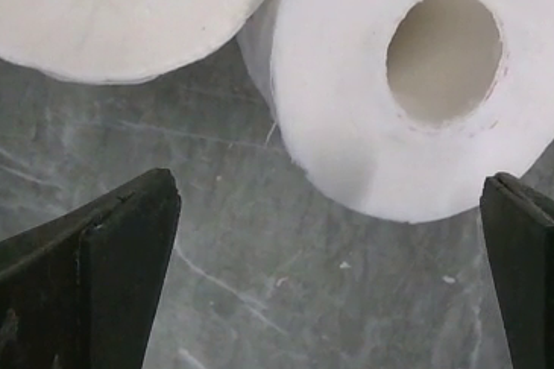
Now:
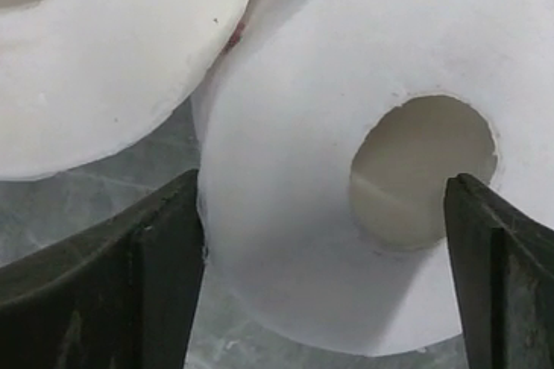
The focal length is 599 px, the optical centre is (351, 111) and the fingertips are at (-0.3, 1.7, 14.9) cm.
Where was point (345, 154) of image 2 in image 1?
[382, 42]
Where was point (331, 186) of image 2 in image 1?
[373, 70]
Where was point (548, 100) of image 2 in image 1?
out of view
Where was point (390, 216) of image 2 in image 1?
[421, 99]
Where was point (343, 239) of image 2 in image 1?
[386, 117]
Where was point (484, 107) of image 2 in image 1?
out of view
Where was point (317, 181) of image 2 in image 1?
[362, 66]
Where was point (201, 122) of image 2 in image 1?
[259, 44]
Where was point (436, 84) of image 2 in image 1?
out of view
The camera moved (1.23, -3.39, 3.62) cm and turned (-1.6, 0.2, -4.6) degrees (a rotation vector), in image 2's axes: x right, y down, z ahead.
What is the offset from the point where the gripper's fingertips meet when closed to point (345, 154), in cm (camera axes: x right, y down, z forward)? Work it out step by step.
Match in image 1: (382, 42)
Lens distortion: small
Without the rotation = (382, 42) rotated by (1.6, -0.2, 4.6) degrees = (386, 28)
Parallax in y = 28 - 154 = -126 px
Pixels from centre = 28 - 111 = -83 px
Depth = (focal length * move down - pixels from centre * move ahead) / parallax = (599 * (-3.39) - (-83) * 3.62) / (-126) = (-2030.61 - (-300.46)) / (-126) = -1730.15 / (-126) = 13.7 cm
Right of the camera = (x - centre x) * depth / focal length = (345 - 351) * 13.7 / 599 = -0.1 cm
Down from the camera = (y - centre y) * depth / focal length = (154 - 111) * 13.7 / 599 = 1.0 cm
From the fingertips = (right, down, depth) - fingertips = (-0.1, 1.0, 13.7) - (-0.3, 1.7, 14.9) = (0.2, -0.7, -1.2) cm
Between the fingers? maybe
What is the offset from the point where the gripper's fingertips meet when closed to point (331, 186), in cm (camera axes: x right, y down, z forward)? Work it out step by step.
Match in image 1: (373, 70)
Lens distortion: small
Without the rotation = (373, 70) rotated by (1.6, -0.2, 4.6) degrees = (375, 55)
Parallax in y = 55 - 186 = -131 px
Pixels from centre = 55 - 111 = -56 px
Depth = (focal length * move down - pixels from centre * move ahead) / parallax = (599 * (-3.39) - (-56) * 3.62) / (-131) = (-2030.61 - (-202.72)) / (-131) = -1827.89 / (-131) = 14.0 cm
Right of the camera = (x - centre x) * depth / focal length = (331 - 351) * 14.0 / 599 = -0.5 cm
Down from the camera = (y - centre y) * depth / focal length = (186 - 111) * 14.0 / 599 = 1.8 cm
From the fingertips = (right, down, depth) - fingertips = (-0.5, 1.8, 14.0) - (-0.3, 1.7, 14.9) = (-0.2, 0.1, -0.9) cm
Between the fingers? yes
